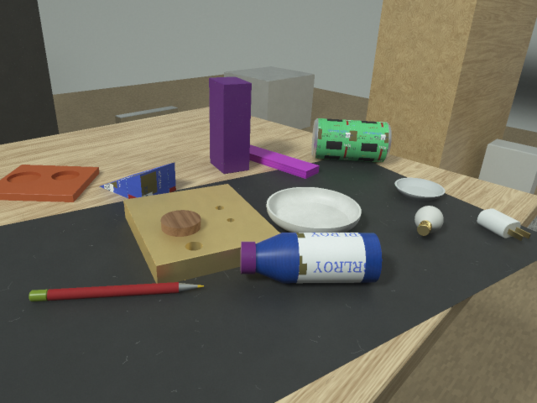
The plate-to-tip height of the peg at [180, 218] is 0.4 inches.
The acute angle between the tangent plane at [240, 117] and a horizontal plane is 90 deg.
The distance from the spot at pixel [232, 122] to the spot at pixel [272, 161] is 3.8 inches.
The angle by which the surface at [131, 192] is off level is 90 deg.
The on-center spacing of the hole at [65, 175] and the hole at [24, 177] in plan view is 2.0 inches.
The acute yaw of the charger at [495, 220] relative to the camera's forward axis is 26 deg.
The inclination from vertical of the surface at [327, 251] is 46 deg.
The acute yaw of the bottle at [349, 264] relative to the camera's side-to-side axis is 4 deg.
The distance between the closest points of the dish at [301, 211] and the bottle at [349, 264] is 1.4 inches.
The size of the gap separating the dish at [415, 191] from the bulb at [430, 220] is 2.5 inches.
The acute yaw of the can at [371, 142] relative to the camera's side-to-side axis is 3 deg.
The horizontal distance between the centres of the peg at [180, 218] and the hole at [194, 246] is 1.6 inches.
